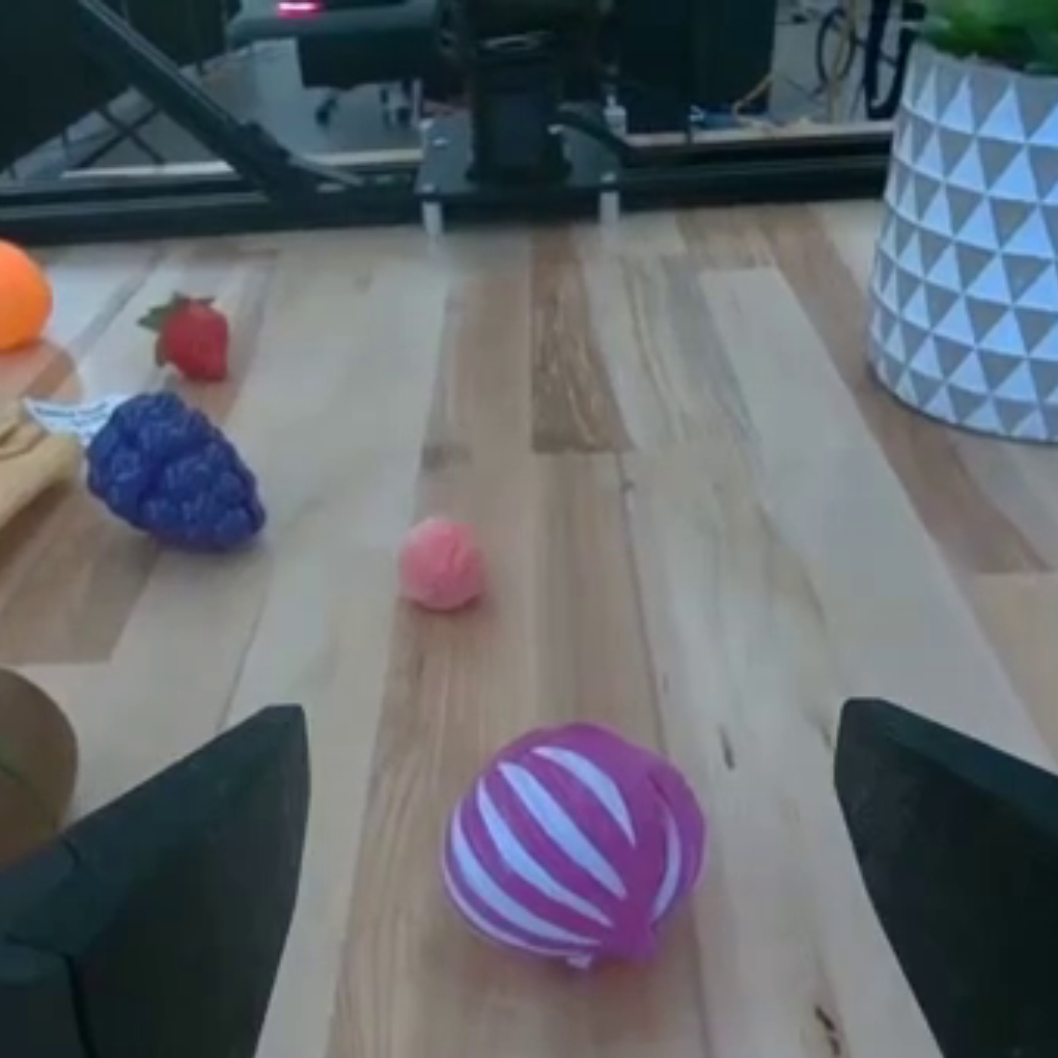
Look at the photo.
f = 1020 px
Query: How wide does the striped pink ball measure?
A) 0.046 m B) 0.025 m C) 0.085 m D) 0.158 m
Result: A) 0.046 m
Query: How far away does the striped pink ball sit from the point where this was shot?
A) 0.310 m B) 0.193 m
Result: B) 0.193 m
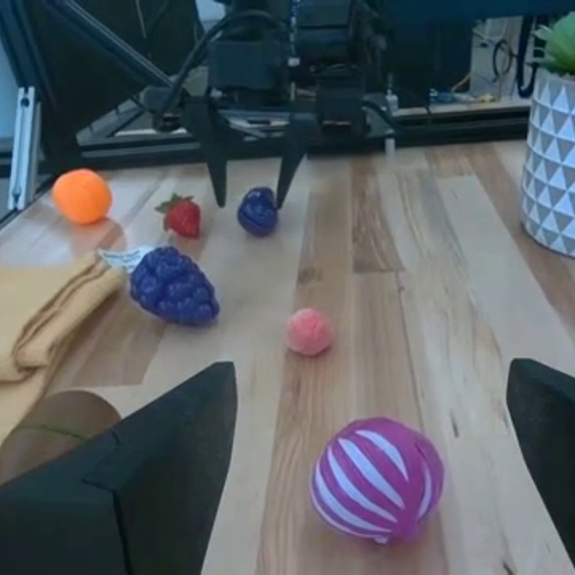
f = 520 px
Query: How far away does the striped pink ball sit from the point where this was shot?
A) 0.523 m B) 0.856 m C) 0.320 m D) 0.196 m
Result: D) 0.196 m
